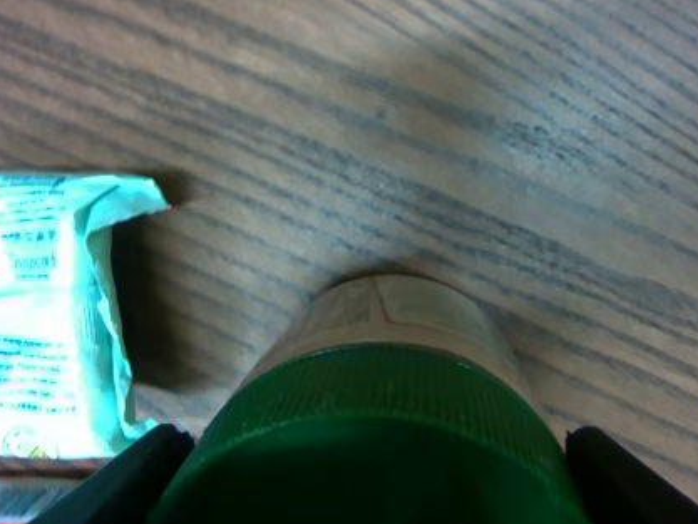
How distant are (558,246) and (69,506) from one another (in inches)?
4.67

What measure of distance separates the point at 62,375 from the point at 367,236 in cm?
8.0

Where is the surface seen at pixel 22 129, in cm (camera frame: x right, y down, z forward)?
(-9.1, -3.7, 15.7)

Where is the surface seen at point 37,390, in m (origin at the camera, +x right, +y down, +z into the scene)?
(-0.072, 0.030, 0.131)

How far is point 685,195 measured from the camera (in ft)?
0.432

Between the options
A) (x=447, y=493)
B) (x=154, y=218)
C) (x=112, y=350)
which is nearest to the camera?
(x=447, y=493)

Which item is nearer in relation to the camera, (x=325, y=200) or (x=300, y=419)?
(x=300, y=419)

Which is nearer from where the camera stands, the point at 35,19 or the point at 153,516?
the point at 153,516

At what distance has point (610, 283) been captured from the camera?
5.45 inches

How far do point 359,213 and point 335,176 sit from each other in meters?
0.012

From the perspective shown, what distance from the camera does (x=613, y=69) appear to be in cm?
13.0

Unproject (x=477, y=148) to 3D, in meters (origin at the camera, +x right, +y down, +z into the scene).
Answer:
(0.034, -0.029, 0.138)

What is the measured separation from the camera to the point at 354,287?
140mm

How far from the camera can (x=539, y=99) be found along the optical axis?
13.4cm

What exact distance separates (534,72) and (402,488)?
10.9 cm

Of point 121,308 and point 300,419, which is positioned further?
point 121,308

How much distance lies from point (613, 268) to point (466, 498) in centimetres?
9.6

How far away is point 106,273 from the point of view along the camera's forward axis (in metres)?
0.130

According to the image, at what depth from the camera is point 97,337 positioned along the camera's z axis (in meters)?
0.128

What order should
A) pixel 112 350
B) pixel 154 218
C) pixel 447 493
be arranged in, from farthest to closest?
1. pixel 154 218
2. pixel 112 350
3. pixel 447 493

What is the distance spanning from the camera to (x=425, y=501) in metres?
0.065

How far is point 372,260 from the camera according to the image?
0.148 metres

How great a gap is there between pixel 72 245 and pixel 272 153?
0.053 m
